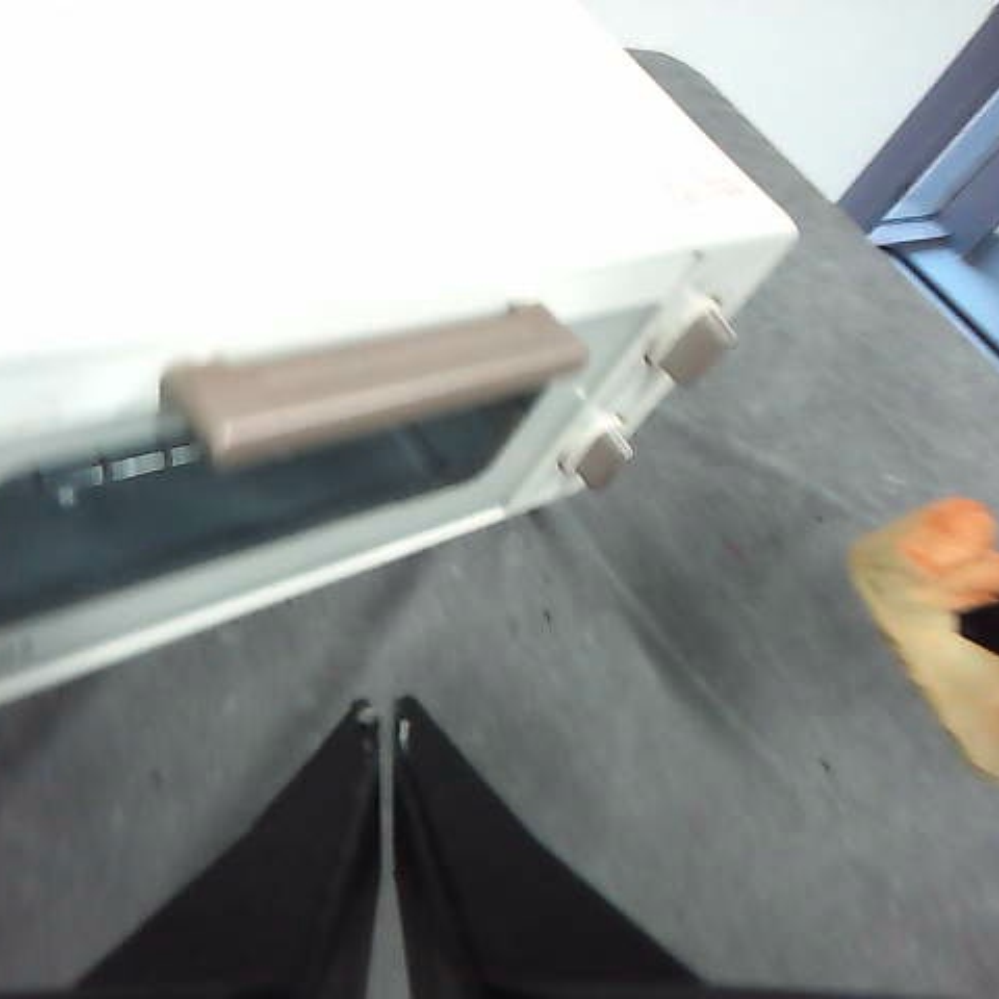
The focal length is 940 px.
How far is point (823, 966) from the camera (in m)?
0.424
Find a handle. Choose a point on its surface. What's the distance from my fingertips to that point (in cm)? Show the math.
Where the fingertips would meet: pixel (387, 691), depth ~ 13.3 cm
Handle: pixel (373, 386), depth ~ 25.5 cm
Ahead = object depth - fingertip depth = 25.5 - 13.3 = 12.2 cm
Right of the fingertips ~ -0.4 cm
Down from the fingertips ~ -5.8 cm
Total distance = sqrt(ahead**2 + right**2 + down**2) = sqrt(12.2**2 + (-0.4)**2 + (-5.8)**2) = 13.5 cm
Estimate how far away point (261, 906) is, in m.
0.074
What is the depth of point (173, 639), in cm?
40.5
